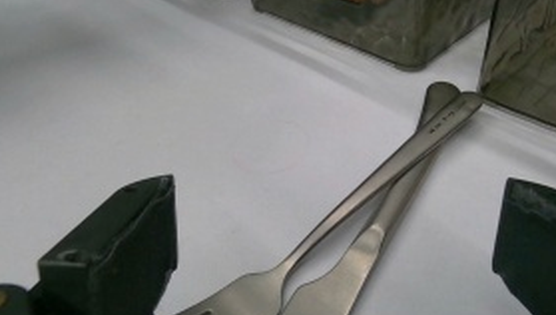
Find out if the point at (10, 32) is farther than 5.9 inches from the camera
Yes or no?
yes

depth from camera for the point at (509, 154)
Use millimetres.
188 millimetres

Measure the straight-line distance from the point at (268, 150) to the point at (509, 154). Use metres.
0.11 metres

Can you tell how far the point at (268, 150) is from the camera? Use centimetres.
21 centimetres

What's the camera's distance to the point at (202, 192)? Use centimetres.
20 centimetres

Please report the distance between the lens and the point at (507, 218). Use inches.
3 inches

